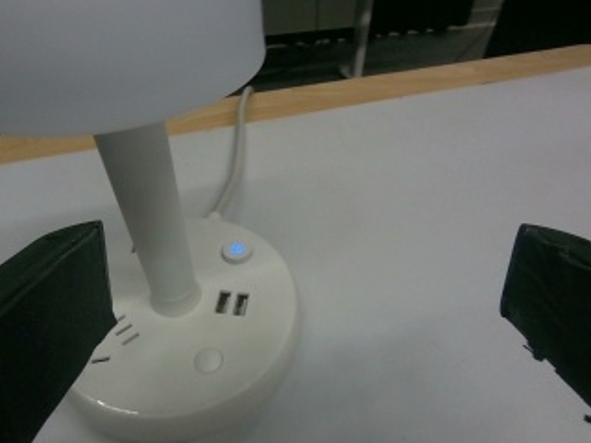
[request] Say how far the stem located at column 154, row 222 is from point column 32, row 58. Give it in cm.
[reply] 7.7 cm.
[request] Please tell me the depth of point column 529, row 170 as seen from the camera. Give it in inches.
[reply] 13.0 in.
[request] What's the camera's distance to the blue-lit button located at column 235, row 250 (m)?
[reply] 0.211 m.
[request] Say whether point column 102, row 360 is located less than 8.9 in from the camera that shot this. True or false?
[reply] True.
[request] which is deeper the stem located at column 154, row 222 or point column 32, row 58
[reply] The stem located at column 154, row 222.
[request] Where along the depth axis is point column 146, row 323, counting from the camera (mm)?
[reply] 178 mm.
